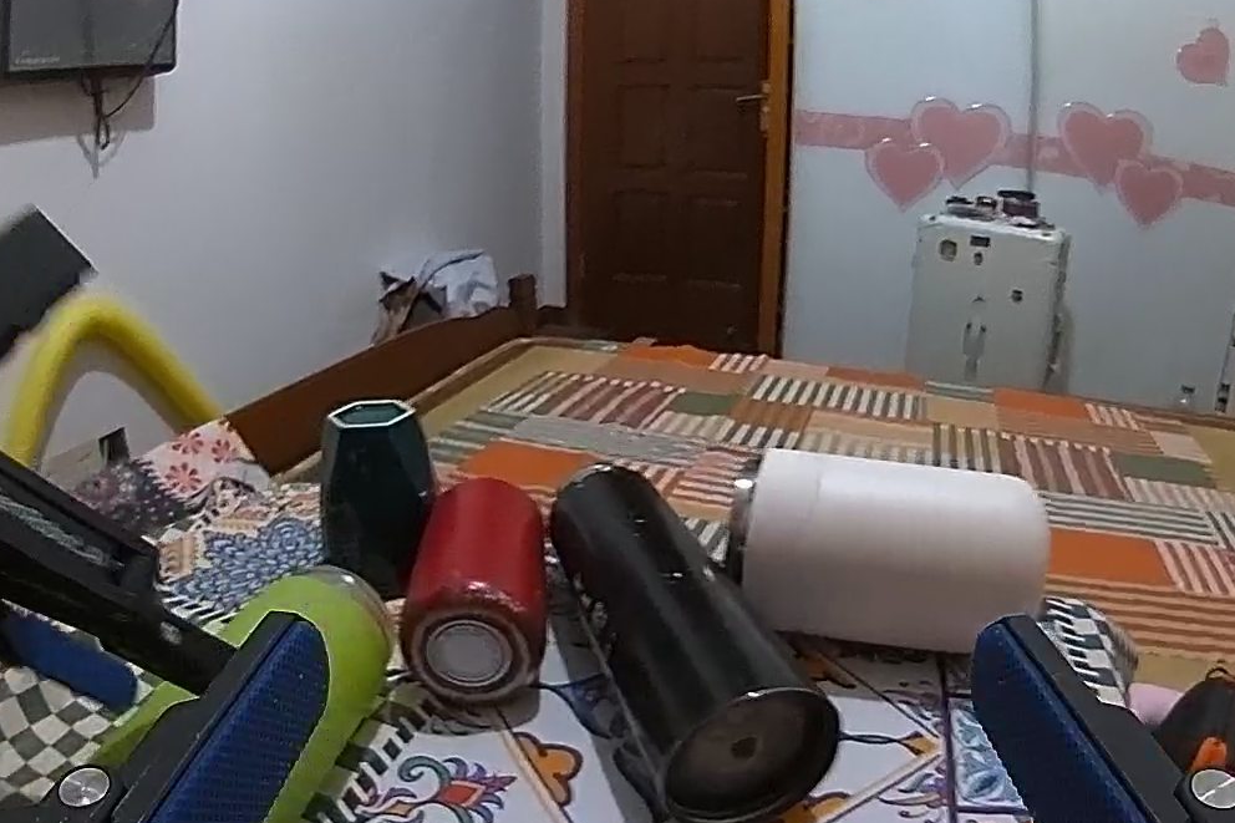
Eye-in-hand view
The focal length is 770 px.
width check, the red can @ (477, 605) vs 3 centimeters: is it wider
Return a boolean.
true
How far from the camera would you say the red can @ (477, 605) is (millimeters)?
276
